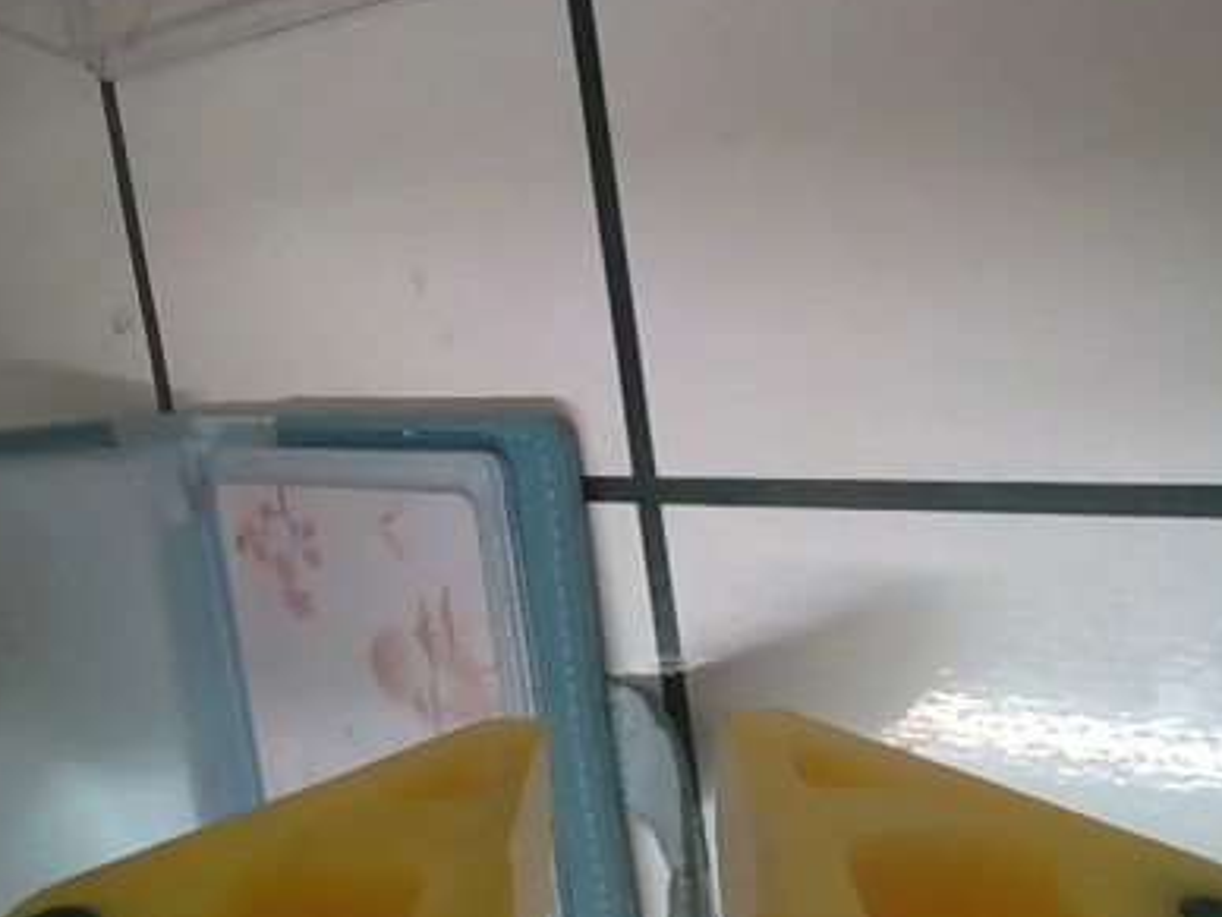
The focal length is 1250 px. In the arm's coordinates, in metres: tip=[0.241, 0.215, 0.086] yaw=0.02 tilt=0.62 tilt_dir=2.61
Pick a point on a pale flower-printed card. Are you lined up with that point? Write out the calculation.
Pale flower-printed card: pixel (363, 609)
Going straight down, the gripper lands at: (940, 512)
Gap right in the image ≈ -0.090 m
Gap up in the image ≈ -0.027 m
Image right, in the arm's axes = (cos(yaw), sin(yaw)) = (cos(0.02), sin(0.02)) = (1.000, 0.020)
Image up, in the arm's axes = (-sin(yaw), cos(yaw)) = (-0.020, 1.000)
Move = gap right · image right + gap up · image up = -0.090 · (1.000, 0.020) + (-0.027) · (-0.020, 1.000) = (-0.089, -0.029) m
New position = tip + move = (0.241, 0.215) + (-0.089, -0.029) = (0.152, 0.186) m
Distance to move = √((-0.089)² + (-0.029)²) = 0.094 m
Lined up (within 0.02 m)? 0.094 ≥ 0.02, so no
